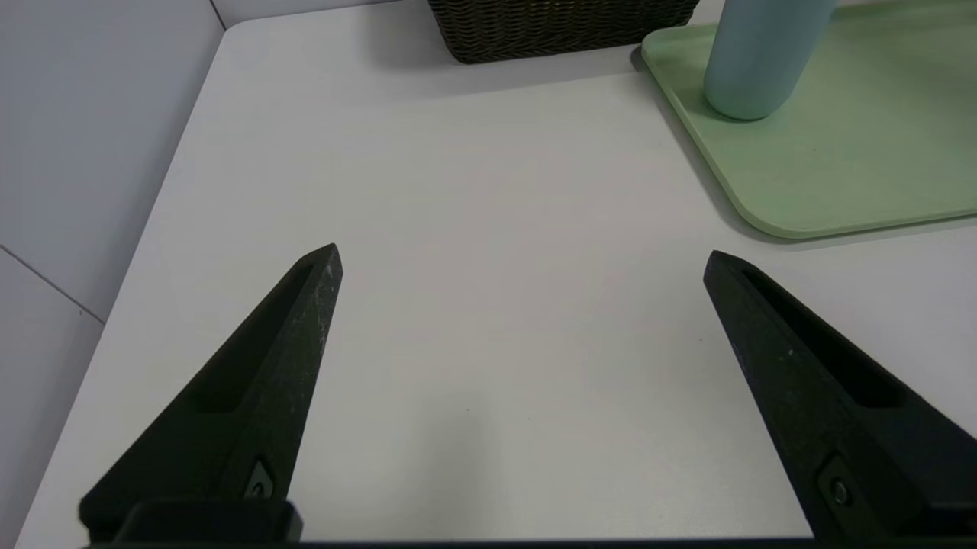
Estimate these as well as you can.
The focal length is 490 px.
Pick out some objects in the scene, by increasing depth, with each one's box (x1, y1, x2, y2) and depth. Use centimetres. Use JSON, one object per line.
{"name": "light blue cup", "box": [704, 0, 836, 120], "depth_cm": 34.5}
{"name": "green tray", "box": [642, 0, 977, 239], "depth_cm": 37.8}

